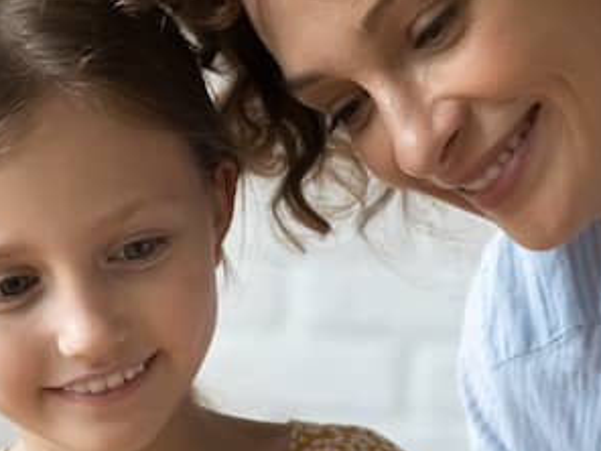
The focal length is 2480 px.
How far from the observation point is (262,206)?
268cm

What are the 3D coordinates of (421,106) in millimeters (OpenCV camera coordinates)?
(63, -62, 1302)

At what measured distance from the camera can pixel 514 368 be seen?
158 cm

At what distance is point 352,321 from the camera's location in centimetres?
285

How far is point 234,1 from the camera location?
138cm

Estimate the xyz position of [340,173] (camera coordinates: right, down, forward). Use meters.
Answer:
(0.03, -0.03, 1.62)

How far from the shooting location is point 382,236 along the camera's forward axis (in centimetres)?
275

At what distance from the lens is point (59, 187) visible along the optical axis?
50.3 inches

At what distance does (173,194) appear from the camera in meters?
1.30

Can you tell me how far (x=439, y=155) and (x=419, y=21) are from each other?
72mm

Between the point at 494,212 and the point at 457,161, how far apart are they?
43mm

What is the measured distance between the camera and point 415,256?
9.26 ft

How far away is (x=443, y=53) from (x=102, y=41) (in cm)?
19

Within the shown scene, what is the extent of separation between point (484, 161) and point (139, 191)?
19 cm

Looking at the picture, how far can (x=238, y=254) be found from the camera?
108 inches

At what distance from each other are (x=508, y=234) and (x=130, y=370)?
0.94 ft

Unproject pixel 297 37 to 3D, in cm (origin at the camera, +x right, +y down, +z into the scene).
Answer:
(0, -10, 132)

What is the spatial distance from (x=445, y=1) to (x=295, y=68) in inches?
3.5
